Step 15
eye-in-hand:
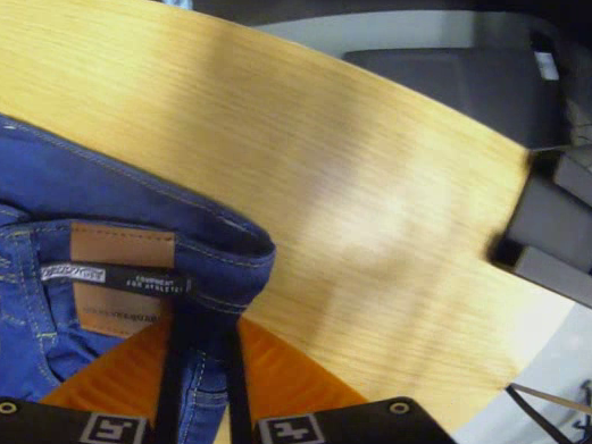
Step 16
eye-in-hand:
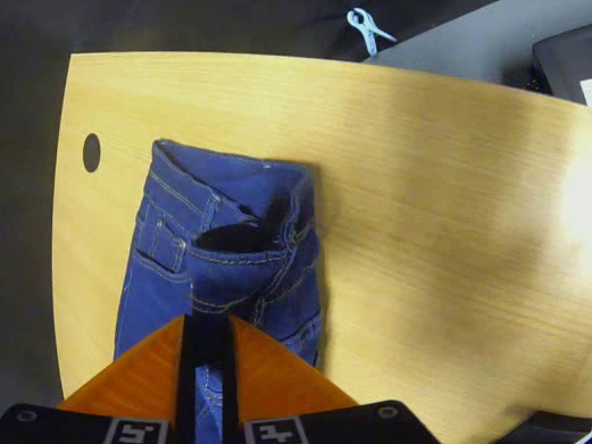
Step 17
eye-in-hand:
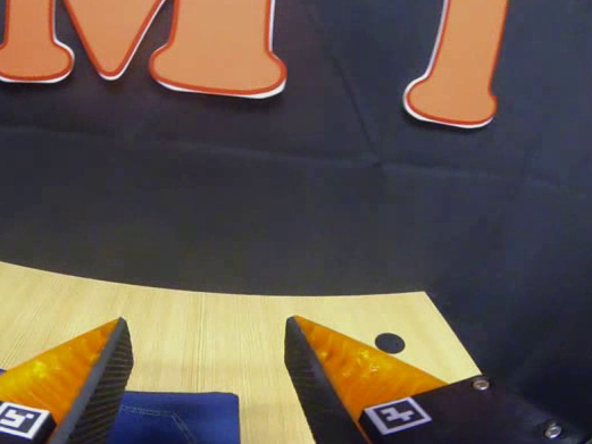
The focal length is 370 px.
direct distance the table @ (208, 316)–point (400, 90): 503mm.
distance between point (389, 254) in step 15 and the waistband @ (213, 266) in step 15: 73mm.
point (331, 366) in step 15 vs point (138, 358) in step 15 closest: Point (138, 358) in step 15.
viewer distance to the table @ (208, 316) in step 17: 603mm.
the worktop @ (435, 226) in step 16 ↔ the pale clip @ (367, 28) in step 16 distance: 798mm.
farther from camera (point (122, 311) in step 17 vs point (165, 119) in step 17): Point (122, 311) in step 17.
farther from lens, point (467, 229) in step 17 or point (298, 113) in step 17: Point (467, 229) in step 17.
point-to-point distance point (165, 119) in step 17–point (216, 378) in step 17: 421mm.
